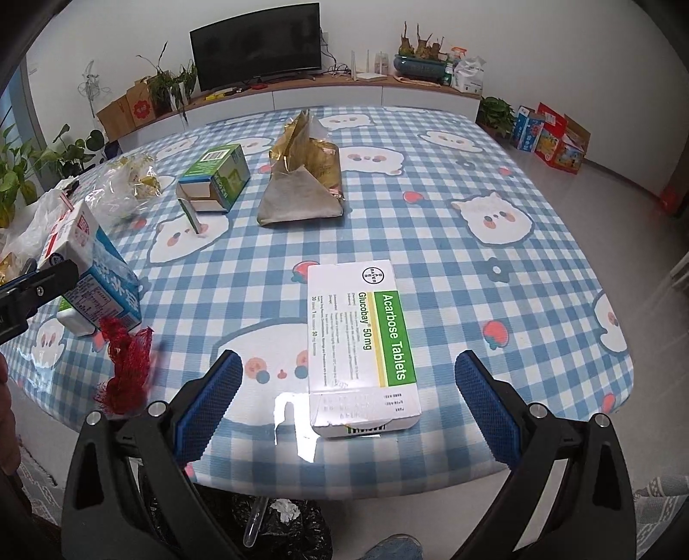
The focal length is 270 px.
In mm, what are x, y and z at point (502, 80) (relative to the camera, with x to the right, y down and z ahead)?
(1011, -1334, 1174)

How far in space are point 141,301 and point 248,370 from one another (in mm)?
138

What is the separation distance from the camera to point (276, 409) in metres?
0.149

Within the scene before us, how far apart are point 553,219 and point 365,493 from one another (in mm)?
360

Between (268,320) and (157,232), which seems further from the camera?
(157,232)

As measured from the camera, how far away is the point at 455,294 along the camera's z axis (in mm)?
201

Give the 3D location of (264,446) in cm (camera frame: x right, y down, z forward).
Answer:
(-5.3, 10.2, 13.4)

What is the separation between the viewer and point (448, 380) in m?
0.160

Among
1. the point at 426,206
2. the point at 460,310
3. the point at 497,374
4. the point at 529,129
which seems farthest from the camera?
the point at 529,129

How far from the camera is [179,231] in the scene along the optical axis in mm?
246

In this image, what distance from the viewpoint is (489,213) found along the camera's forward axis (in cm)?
26.4

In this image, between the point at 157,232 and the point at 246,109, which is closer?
the point at 157,232

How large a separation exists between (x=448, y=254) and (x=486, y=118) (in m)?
1.575

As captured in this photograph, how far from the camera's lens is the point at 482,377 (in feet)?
0.278

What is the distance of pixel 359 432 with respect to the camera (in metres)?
0.128

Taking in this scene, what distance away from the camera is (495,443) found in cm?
6.6

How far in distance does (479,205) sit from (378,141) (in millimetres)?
182
